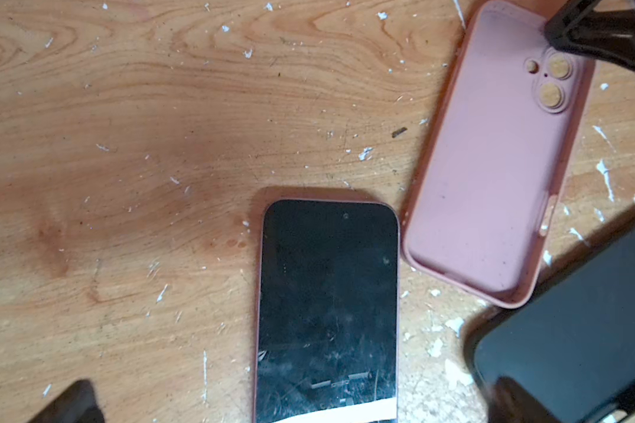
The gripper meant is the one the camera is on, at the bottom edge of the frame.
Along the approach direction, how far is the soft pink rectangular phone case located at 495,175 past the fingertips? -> 0.137m
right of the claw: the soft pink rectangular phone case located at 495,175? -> yes
